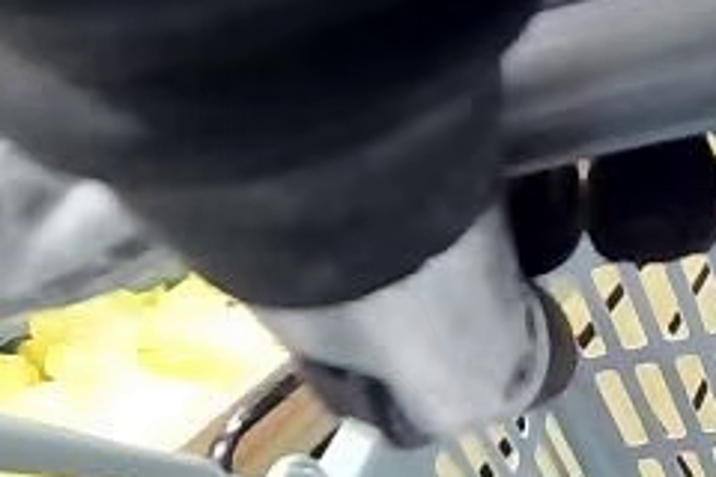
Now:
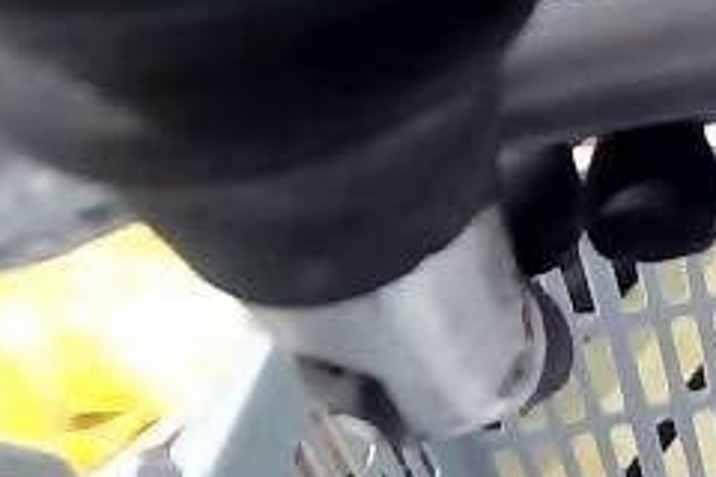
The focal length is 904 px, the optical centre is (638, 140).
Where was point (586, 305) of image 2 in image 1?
hidden
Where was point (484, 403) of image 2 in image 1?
on the gripper
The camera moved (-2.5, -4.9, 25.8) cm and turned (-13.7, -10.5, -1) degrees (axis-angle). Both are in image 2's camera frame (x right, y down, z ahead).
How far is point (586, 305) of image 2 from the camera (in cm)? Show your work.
Match in image 1: hidden, so can't triangulate
Depth ≈ 28.6 cm
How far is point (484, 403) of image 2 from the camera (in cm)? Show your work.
Match in image 1: it moves with the camera, so can't triangulate
Depth ≈ 8.7 cm
